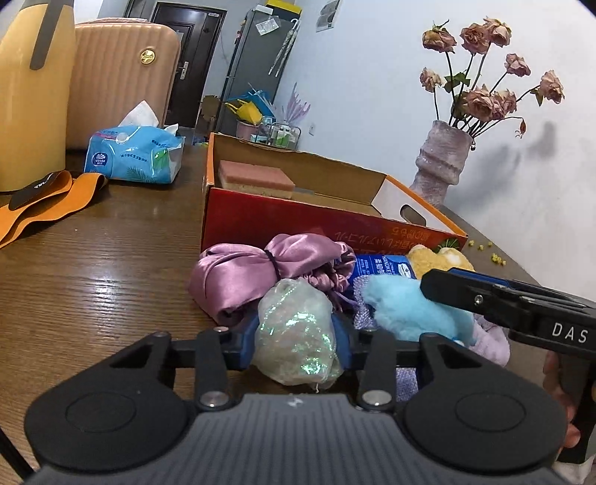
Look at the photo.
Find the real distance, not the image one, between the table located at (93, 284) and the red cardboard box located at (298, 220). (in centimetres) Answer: 17.9 centimetres
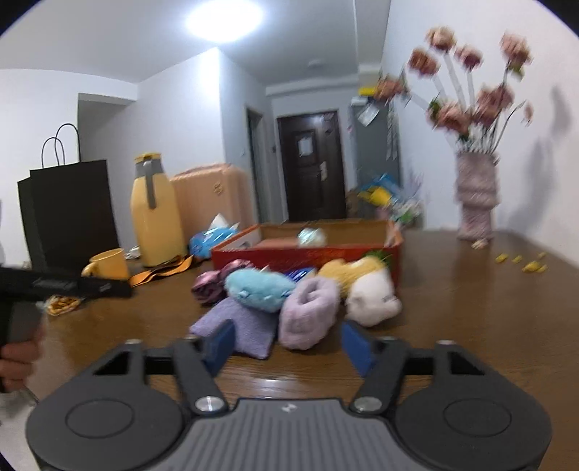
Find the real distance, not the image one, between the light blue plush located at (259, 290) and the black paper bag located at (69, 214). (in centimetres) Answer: 55.3 centimetres
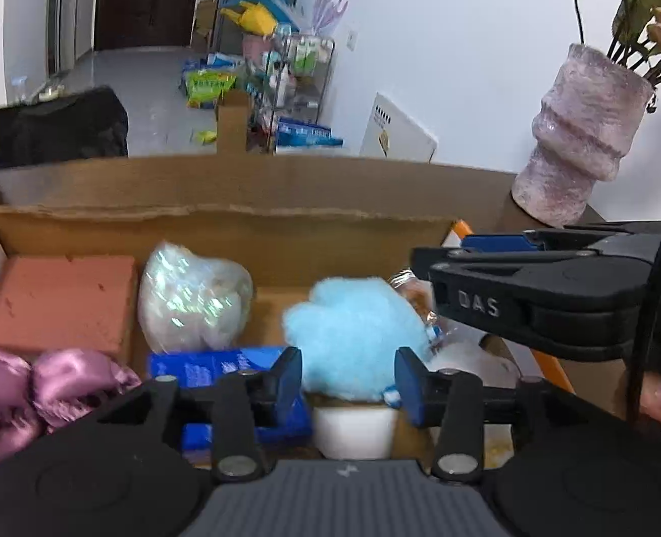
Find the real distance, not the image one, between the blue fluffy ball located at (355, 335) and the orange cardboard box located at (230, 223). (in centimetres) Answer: 9.5 centimetres
